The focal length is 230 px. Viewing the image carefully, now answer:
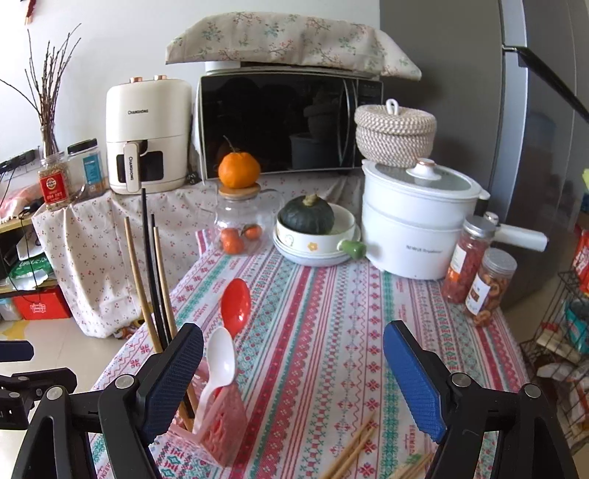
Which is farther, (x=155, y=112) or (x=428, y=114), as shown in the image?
(x=155, y=112)

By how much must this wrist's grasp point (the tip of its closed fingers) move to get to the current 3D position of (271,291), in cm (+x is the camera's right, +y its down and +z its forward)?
(-4.2, 3.6, 32.5)

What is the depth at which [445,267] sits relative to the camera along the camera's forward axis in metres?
0.44

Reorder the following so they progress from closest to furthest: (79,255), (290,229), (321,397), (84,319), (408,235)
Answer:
(321,397) < (408,235) < (290,229) < (79,255) < (84,319)

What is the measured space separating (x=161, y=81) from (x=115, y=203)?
32.9 cm

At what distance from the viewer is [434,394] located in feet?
0.21

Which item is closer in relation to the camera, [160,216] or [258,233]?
[258,233]

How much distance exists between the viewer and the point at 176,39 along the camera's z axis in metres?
0.38

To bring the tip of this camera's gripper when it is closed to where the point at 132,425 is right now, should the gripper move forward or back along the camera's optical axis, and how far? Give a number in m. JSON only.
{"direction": "back", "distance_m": 0.080}

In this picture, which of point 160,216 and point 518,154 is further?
point 160,216

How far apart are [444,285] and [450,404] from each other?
0.44m

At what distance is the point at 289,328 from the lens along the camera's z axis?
386 mm

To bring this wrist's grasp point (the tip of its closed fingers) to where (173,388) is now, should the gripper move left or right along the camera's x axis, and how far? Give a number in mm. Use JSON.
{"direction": "left", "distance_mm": 43}

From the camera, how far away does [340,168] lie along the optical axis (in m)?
0.69

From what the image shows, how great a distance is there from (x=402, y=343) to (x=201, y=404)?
18.3 cm

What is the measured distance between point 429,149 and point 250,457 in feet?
1.87

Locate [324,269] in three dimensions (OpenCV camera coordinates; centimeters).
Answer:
(5.5, 4.1, 51.4)

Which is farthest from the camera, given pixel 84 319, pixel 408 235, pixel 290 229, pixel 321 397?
pixel 84 319

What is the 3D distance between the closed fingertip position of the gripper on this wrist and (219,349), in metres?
0.09

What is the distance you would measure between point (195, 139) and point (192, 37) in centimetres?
26.7

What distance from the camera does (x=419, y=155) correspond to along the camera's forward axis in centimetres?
46.5

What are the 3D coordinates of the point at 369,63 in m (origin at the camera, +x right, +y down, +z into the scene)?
(0.177, -0.444, 0.534)

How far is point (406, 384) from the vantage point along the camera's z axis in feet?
0.28

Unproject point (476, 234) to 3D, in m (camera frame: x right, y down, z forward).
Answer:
(0.280, -0.021, 0.357)

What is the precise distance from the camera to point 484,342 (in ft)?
1.11

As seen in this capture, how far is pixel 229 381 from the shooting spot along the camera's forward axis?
0.622 feet

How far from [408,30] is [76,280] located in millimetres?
1272
